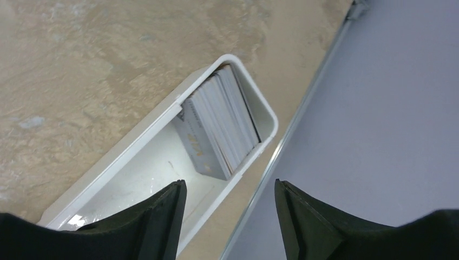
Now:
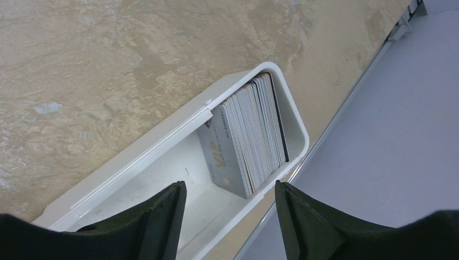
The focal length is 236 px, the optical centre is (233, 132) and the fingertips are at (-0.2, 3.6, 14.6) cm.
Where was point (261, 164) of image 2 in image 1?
[236, 148]
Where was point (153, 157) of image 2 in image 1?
[131, 154]
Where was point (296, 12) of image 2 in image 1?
[253, 4]
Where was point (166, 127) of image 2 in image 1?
[143, 126]
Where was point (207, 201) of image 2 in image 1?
[193, 189]
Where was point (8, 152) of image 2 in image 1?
[1, 167]
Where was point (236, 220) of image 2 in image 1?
[219, 200]
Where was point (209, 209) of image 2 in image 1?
[195, 195]
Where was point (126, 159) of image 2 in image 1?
[110, 158]
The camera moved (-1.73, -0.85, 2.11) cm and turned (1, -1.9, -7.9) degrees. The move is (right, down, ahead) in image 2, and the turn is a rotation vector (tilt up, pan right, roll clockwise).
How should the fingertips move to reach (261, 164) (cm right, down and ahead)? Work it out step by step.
Match in image 1: (236, 148)
Lens distortion: small
With the camera's turn undone = (236, 148) rotated by (-1, 1.9, 7.9) degrees = (241, 153)
Parallax in x = 241 − 261 = -20 px
Pixels from centre = 241 − 233 = 8 px
Depth = (focal length × move right − pixels from centre × move ahead) / parallax = (236 × (-1.73) − 8 × 2.11) / (-20) = (-408.28 − 16.88) / (-20) = -425.16 / (-20) = 21.3 cm
Right of the camera = (x − centre x) × depth / focal length = (261 − 233) × 21.3 / 236 = 2.5 cm
Down from the camera = (y − centre y) × depth / focal length = (164 − 132) × 21.3 / 236 = 2.9 cm
Offset = (right, down, depth) − fingertips = (2.5, 2.9, 21.3) − (-0.2, 3.6, 14.6) = (2.7, -0.7, 6.7) cm
Between the fingers? no
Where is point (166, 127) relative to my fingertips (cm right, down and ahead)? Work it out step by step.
Match in image 1: (143, 126)
Lens distortion: small
With the camera's turn undone = (143, 126) rotated by (-1, 1.9, 7.9) degrees = (153, 119)
Parallax in x = 153 − 166 = -13 px
Pixels from centre = 153 − 233 = -80 px
Depth = (focal length × move right − pixels from centre × move ahead) / parallax = (236 × (-1.73) − (-80) × 2.11) / (-13) = (-408.28 − (-168.8)) / (-13) = -239.48 / (-13) = 18.4 cm
Right of the camera = (x − centre x) × depth / focal length = (166 − 233) × 18.4 / 236 = -5.2 cm
Down from the camera = (y − centre y) × depth / focal length = (127 − 132) × 18.4 / 236 = -0.4 cm
Offset = (right, down, depth) − fingertips = (-5.2, -0.4, 18.4) − (-0.2, 3.6, 14.6) = (-5.0, -4.0, 3.8) cm
Between the fingers? no
